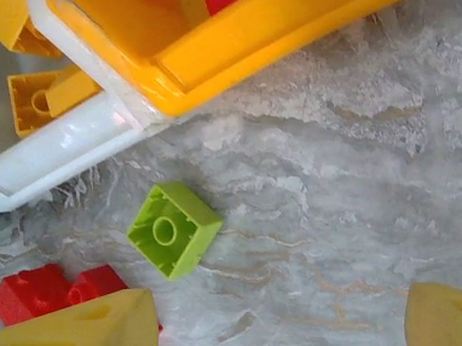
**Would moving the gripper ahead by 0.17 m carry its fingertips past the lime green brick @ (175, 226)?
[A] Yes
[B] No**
A

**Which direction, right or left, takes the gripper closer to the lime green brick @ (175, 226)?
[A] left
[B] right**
A

